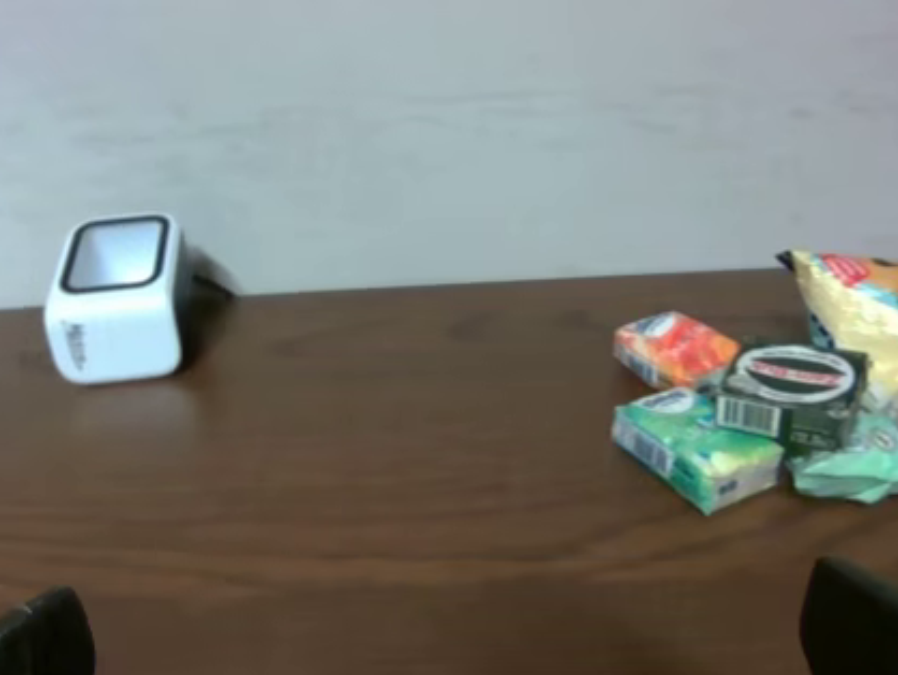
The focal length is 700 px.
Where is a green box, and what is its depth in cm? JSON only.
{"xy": [692, 456], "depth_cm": 34.9}
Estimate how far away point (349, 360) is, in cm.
51.1
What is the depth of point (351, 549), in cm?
34.5
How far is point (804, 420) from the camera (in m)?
0.34
